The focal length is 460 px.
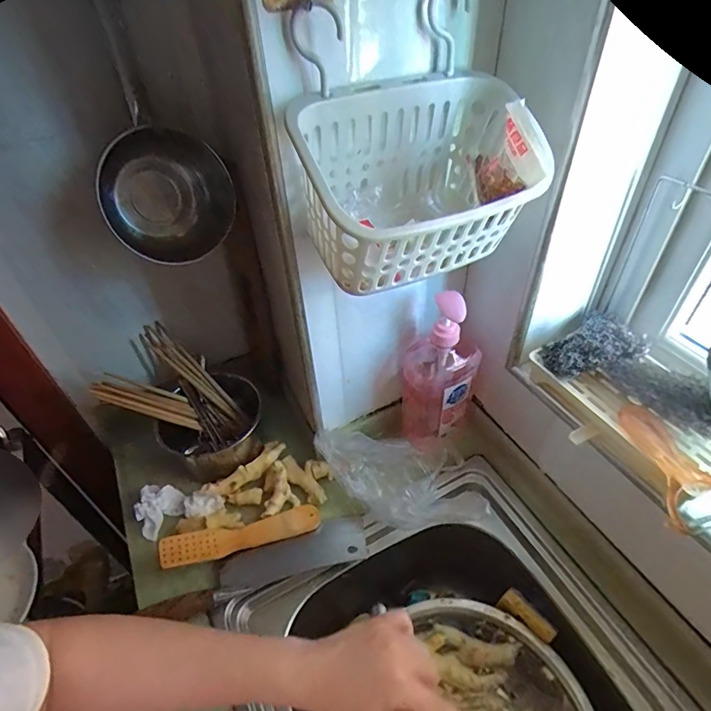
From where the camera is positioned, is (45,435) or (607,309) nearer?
(607,309)

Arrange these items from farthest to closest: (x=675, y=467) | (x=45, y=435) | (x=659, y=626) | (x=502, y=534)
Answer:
1. (x=45, y=435)
2. (x=502, y=534)
3. (x=659, y=626)
4. (x=675, y=467)

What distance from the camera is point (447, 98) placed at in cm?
42.3

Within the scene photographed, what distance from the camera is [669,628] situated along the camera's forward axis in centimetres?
49.6

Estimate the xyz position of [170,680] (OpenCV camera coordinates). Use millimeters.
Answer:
(-139, 244, 342)

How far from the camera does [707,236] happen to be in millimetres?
455

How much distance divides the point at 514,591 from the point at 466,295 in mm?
394

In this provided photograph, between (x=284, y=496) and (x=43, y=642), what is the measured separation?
0.346m

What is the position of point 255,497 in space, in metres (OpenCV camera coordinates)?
(-0.144, 0.204, 0.653)

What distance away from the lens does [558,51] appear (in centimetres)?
45.2

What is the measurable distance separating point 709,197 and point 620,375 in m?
0.190

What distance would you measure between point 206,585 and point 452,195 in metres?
0.560

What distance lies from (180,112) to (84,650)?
571 mm

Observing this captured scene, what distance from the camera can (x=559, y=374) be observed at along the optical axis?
518mm

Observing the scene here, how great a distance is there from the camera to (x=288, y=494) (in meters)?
0.653

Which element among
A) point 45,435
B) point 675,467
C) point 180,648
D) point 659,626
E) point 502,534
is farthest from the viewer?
point 45,435

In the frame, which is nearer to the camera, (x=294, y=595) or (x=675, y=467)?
(x=675, y=467)

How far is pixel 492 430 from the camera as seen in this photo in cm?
66.6

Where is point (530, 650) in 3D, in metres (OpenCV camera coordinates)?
(0.218, 0.367, 0.567)

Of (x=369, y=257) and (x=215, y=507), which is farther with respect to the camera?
(x=215, y=507)

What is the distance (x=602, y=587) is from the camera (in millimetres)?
551

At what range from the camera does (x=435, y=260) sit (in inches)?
16.16
